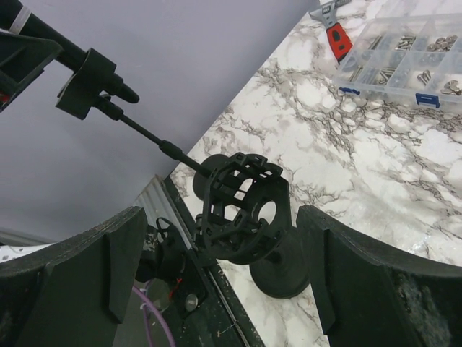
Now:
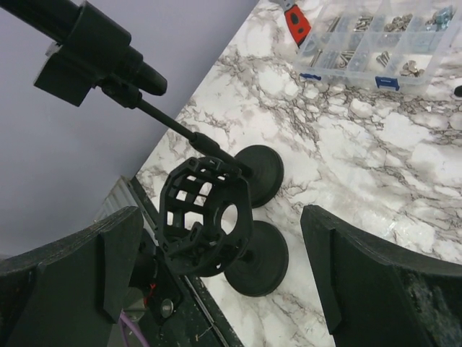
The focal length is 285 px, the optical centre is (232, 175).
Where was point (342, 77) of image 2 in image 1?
[381, 93]
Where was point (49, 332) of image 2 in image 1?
on the gripper
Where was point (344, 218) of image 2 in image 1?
[375, 229]
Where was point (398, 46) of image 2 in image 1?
[440, 66]
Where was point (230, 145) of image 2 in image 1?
[264, 152]
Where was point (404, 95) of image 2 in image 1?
[444, 113]
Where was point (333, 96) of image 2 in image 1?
[370, 111]
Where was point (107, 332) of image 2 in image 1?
on the gripper
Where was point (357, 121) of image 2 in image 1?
[394, 136]
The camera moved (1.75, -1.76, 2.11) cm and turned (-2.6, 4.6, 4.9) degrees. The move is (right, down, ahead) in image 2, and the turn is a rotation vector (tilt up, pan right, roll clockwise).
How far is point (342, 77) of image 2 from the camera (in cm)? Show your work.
In image 1: (381, 93)
Lens distortion: small
Corrected for the turn = (381, 93) rotated by (2.6, -4.6, -4.9) degrees = (347, 71)
Parallax in y = 71 - 77 = -6 px, too small to triangulate
Depth: about 43.4 cm
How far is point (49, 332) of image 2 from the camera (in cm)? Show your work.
In image 1: it moves with the camera, so can't triangulate
Depth: about 7.3 cm
